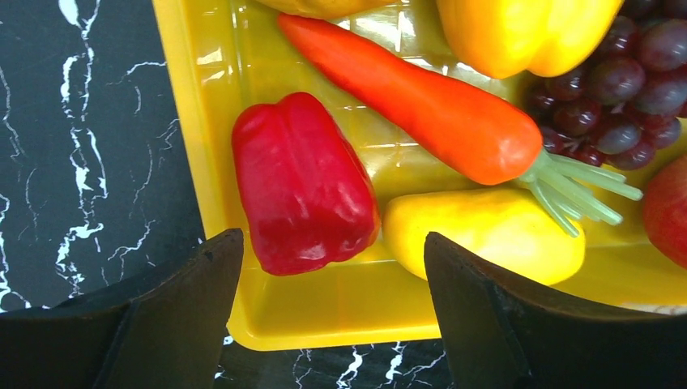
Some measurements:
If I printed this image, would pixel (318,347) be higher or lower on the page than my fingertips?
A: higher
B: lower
B
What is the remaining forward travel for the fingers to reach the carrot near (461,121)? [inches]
2 inches
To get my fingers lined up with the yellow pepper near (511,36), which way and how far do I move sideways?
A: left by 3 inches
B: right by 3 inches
B
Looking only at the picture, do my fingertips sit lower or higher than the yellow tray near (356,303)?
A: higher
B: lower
A
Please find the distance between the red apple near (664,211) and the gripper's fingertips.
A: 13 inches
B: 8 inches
B
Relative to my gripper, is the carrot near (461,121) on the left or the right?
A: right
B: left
A
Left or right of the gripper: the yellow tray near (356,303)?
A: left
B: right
B
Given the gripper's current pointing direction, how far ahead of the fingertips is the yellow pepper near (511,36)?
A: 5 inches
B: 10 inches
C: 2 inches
C
